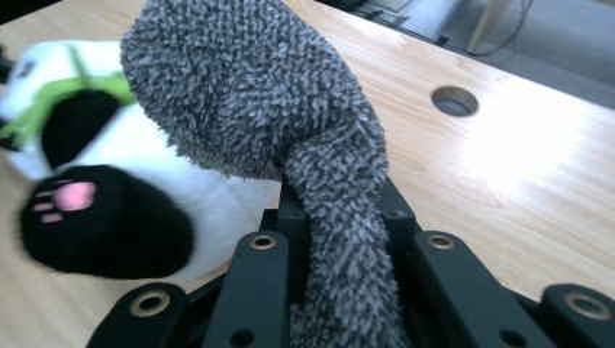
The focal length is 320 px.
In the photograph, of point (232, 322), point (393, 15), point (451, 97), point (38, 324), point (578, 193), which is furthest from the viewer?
point (393, 15)

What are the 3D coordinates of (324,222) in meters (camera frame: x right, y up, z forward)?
(0.004, -0.012, 0.076)

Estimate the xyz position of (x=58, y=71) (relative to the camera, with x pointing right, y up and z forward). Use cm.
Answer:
(-17.5, 7.3, 22.1)

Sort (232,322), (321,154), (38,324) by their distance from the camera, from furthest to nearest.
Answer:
(38,324), (321,154), (232,322)

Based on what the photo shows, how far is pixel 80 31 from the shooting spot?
0.423 meters

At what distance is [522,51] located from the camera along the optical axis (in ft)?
4.619

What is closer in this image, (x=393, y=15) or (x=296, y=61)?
(x=296, y=61)

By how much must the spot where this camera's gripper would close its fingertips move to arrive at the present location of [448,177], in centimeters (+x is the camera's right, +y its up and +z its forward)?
(11.7, 0.6, 16.4)

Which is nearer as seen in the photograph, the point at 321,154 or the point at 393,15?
the point at 321,154

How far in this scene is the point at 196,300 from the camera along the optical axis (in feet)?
0.212

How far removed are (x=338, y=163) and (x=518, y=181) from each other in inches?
10.26

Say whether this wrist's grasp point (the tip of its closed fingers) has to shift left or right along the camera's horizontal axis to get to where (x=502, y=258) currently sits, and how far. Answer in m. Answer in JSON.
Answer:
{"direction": "right", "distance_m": 0.138}

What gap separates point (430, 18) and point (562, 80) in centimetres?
66.6

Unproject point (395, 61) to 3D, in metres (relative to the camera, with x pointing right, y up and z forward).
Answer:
(0.106, 0.135, 0.374)

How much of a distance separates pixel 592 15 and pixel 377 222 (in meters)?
2.196

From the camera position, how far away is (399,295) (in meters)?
0.074

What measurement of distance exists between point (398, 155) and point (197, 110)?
232mm

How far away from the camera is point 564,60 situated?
136.6 centimetres

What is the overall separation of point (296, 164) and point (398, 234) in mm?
32

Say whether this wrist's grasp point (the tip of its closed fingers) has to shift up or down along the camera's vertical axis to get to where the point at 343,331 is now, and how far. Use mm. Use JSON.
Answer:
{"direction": "down", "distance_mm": 25}

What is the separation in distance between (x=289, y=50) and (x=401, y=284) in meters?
0.069

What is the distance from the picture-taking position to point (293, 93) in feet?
0.282

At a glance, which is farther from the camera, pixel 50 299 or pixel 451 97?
pixel 451 97

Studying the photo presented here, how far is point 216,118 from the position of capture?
0.092m

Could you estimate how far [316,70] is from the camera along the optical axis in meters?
0.086

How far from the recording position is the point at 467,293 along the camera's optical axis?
56mm

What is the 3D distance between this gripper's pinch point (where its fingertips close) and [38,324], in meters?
0.233
